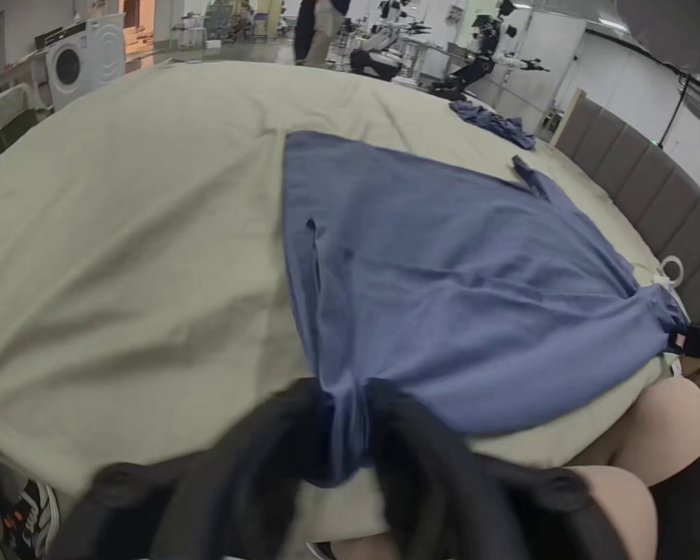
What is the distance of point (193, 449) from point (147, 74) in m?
1.030

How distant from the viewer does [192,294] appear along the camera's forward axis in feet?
0.520

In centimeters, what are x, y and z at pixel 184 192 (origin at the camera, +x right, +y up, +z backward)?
(-15.7, 8.2, -21.7)

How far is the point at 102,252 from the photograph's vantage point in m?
0.154

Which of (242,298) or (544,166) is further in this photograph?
(544,166)

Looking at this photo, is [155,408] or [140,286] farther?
[140,286]

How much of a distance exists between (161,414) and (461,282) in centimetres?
20.8

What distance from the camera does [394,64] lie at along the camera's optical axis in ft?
10.099

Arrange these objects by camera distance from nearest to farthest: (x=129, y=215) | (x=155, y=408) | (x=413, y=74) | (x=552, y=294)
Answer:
1. (x=155, y=408)
2. (x=129, y=215)
3. (x=552, y=294)
4. (x=413, y=74)

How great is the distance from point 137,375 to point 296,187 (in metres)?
0.209

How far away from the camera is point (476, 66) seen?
6.286 feet

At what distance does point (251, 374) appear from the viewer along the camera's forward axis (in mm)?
140

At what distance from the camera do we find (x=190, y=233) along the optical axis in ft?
0.621

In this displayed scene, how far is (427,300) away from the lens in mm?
191

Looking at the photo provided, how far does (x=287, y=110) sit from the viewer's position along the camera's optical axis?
0.402 metres

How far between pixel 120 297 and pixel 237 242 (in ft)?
0.316

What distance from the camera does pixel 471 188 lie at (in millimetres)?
340

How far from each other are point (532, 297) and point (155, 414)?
267 mm

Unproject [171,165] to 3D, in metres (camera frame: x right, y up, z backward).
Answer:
(-0.197, 0.125, -0.240)

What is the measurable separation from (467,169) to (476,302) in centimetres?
30.4

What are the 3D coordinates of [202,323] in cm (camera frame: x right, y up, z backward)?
(-8.9, -2.7, -14.9)

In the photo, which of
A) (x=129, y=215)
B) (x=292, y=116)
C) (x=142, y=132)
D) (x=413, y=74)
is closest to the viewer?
(x=129, y=215)

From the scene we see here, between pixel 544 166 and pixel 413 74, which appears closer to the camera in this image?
pixel 544 166
